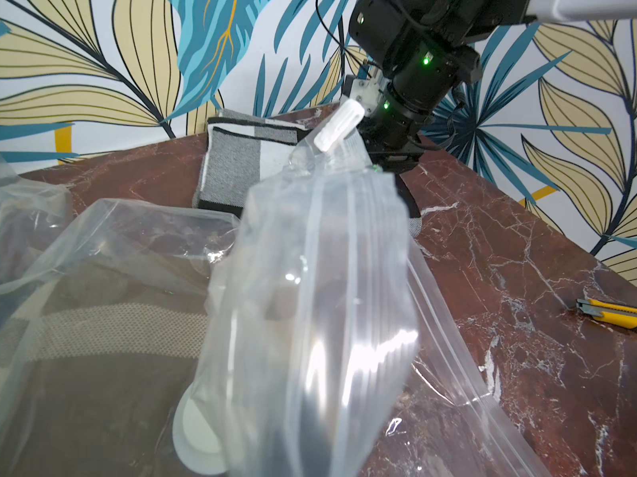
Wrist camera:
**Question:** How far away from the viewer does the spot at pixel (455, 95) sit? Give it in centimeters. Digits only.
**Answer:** 61.6

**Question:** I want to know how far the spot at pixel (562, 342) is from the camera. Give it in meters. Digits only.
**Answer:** 0.377

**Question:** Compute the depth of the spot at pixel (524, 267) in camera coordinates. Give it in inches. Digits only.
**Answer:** 17.6

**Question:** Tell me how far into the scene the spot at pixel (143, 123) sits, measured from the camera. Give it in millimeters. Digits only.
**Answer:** 407

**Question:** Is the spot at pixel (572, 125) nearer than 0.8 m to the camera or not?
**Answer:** Yes

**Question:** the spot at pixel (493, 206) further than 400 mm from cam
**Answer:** Yes

